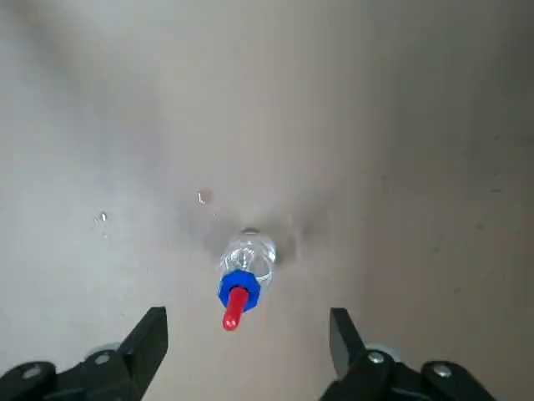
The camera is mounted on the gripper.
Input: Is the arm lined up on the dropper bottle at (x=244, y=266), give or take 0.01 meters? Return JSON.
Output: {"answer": false}
